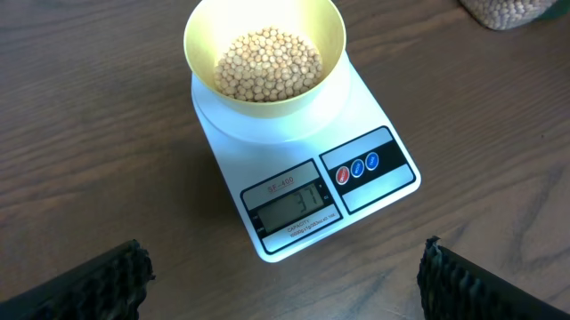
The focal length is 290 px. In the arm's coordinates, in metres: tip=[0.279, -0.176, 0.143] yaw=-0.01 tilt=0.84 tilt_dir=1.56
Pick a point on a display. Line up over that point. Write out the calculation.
Display: at (294, 204)
Where the gripper would land: (284, 270)
Error right in the image ≈ 0.007 m
Error up in the image ≈ 0.050 m
Image right, in the arm's axes = (cos(yaw), sin(yaw)) = (cos(-0.01), sin(-0.01)) = (1.000, -0.010)
Image up, in the arm's axes = (-sin(yaw), cos(yaw)) = (0.010, 1.000)
Move = error right · image right + error up · image up = 0.007 · (1.000, -0.010) + 0.050 · (0.010, 1.000) = (0.007, 0.050) m
New position = tip + move = (0.279, -0.176) + (0.007, 0.050) = (0.286, -0.126) m
Length of the move = √(0.007² + 0.050²) = 0.050 m
Lined up before moving (within 0.02 m)? 0.050 ≥ 0.02, so no
